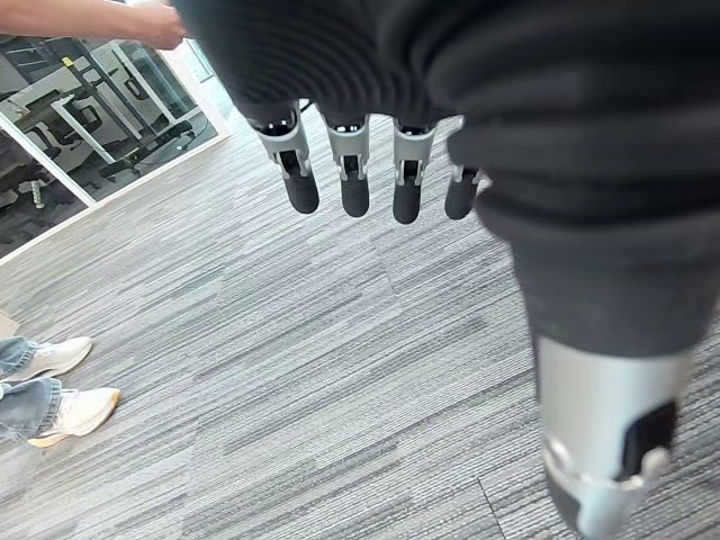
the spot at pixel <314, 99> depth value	3 in
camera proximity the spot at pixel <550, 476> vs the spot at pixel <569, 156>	the spot at pixel <569, 156>
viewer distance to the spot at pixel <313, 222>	38 in
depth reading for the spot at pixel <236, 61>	3 in
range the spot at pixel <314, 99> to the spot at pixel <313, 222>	36 in
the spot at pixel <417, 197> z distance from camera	7 in
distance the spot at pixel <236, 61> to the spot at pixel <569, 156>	3 in
